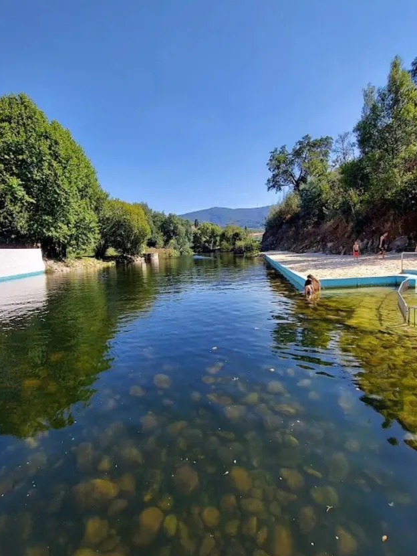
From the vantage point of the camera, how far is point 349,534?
272cm

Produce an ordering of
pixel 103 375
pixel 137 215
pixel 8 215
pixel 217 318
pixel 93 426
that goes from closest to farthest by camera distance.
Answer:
pixel 93 426 → pixel 103 375 → pixel 217 318 → pixel 8 215 → pixel 137 215

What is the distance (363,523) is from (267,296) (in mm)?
10985

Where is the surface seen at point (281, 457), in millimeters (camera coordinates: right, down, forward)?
(833, 2074, 3646)

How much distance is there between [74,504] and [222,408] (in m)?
2.26

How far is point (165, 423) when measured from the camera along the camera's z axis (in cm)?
438

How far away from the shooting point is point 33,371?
21.4ft

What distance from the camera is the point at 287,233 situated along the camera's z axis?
53.3 m

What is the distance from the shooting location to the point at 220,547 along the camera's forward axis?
2.63 meters

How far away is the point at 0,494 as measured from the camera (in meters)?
3.27

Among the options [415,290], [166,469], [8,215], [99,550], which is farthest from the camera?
[8,215]

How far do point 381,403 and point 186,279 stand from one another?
717 inches

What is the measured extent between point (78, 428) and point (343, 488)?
3421 mm

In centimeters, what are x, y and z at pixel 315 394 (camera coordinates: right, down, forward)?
(173, 188, 508)

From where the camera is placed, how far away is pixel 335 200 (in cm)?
3599

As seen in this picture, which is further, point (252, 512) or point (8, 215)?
point (8, 215)

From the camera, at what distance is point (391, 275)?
1432cm

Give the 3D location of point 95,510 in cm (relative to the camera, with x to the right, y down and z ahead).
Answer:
(-111, 225, 302)

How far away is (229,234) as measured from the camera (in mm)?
79234

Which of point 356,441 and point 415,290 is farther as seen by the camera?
point 415,290

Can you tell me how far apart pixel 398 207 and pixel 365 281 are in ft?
48.0

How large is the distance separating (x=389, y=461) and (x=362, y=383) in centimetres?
196

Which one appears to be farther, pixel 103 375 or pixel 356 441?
pixel 103 375
